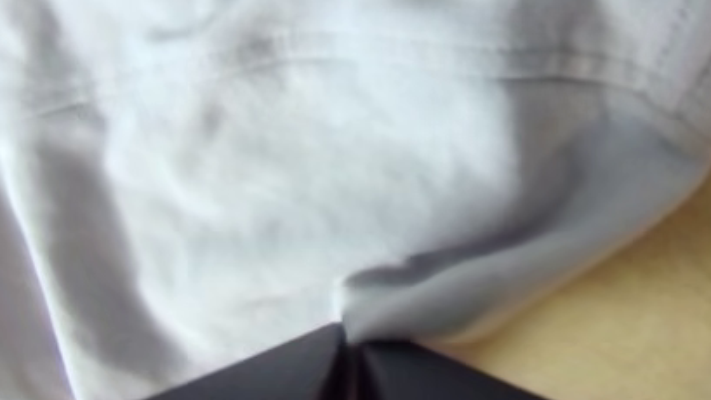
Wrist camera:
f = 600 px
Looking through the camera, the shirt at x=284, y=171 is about 11 cm away.
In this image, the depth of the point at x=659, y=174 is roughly 9 cm.
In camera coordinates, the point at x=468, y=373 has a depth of 8 cm.
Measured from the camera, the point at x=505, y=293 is 10 cm away.
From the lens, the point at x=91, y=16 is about 11 cm away.
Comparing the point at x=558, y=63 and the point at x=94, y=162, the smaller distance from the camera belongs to the point at x=558, y=63.
